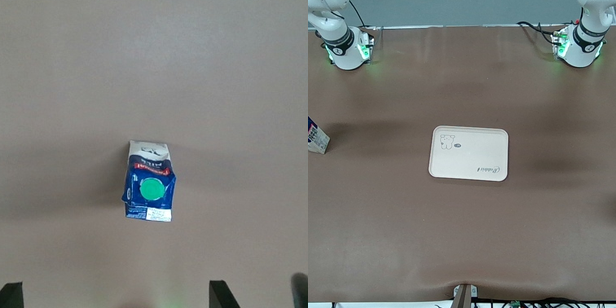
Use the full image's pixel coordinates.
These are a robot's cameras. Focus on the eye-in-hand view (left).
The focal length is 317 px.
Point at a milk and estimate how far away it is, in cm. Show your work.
Pixel: (150, 189)
Edges: (126, 178), (174, 184)
Size in pixels = √((174 - 126)² + (184 - 178)²) = 48 px
Real size ≈ 7.4 cm
Depth = focal length · real size / size in pixels = 317 · 7.4 / 48 = 48.9 cm
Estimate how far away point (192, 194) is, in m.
0.676
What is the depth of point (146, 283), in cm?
73.1
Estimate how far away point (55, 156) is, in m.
0.645
